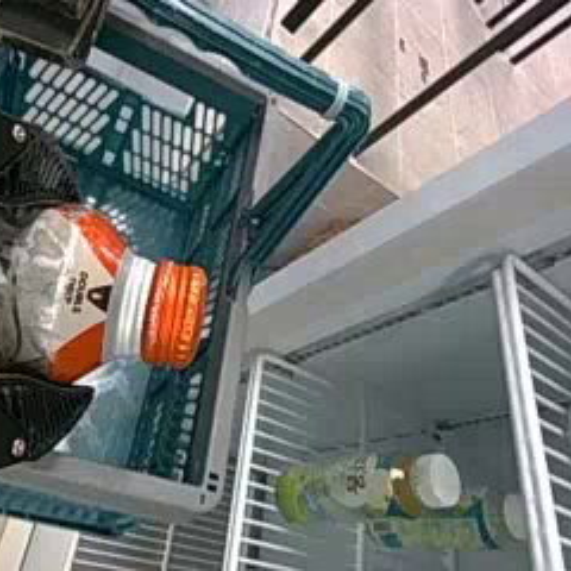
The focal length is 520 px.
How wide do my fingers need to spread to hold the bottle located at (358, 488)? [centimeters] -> 5.2 cm.
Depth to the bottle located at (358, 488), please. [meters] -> 0.442 m.
